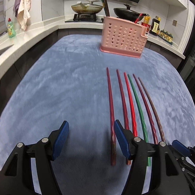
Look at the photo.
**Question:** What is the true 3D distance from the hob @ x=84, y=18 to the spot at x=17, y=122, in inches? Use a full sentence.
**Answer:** The estimated distance from the spot at x=17, y=122 to the hob @ x=84, y=18 is 38.5 in.

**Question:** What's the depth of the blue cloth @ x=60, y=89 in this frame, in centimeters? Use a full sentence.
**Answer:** The blue cloth @ x=60, y=89 appears at a camera distance of 19.3 cm.

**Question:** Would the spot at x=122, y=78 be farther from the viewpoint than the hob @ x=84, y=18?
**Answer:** No.

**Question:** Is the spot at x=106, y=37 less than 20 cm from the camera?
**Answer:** No.

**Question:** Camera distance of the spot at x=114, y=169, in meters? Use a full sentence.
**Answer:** Relative to the camera, the spot at x=114, y=169 sits at a depth of 0.115 m.

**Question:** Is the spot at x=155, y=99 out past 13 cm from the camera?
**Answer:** Yes.

